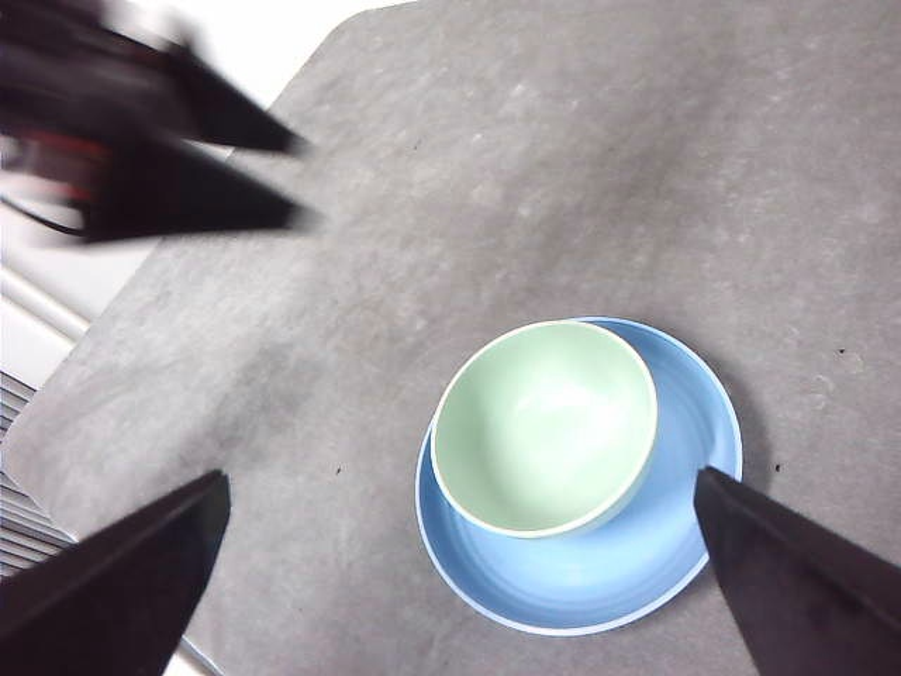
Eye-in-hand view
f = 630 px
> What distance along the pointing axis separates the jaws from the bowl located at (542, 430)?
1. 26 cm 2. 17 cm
1
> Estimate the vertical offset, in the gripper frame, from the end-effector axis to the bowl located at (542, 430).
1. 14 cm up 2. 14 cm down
2
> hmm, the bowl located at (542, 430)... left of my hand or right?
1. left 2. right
2
